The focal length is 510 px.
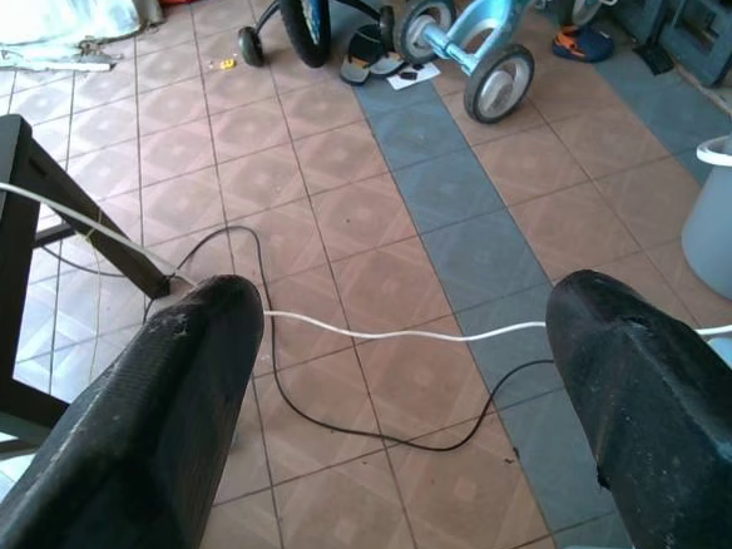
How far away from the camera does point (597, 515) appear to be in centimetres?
73.0

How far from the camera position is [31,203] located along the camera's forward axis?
67.7 cm

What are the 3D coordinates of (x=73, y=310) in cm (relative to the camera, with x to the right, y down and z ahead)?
(-60.4, 7.4, 106.4)

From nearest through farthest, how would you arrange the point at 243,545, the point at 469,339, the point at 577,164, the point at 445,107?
1. the point at 243,545
2. the point at 469,339
3. the point at 577,164
4. the point at 445,107

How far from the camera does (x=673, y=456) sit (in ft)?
0.205

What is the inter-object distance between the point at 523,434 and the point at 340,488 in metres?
0.302

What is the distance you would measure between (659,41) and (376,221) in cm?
79.7

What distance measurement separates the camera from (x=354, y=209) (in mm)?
1082

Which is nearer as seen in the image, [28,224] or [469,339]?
[28,224]

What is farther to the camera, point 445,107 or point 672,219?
point 445,107

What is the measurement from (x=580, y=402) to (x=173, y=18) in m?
1.828

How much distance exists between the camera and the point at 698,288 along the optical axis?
878 millimetres

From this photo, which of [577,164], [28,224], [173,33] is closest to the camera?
[28,224]

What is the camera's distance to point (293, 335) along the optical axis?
96.0 cm

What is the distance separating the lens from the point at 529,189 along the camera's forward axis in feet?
3.402

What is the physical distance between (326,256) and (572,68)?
74.1 cm

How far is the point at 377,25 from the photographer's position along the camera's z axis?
4.386 feet

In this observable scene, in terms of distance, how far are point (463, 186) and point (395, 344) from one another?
0.376 m

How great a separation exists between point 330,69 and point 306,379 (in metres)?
0.834

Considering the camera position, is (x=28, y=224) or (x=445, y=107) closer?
(x=28, y=224)

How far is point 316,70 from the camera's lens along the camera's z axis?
4.395 ft

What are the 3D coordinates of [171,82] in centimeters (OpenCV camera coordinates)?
(-54.0, -53.3, 142.3)

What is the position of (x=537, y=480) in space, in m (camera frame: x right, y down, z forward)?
(0.261, 0.315, 0.775)
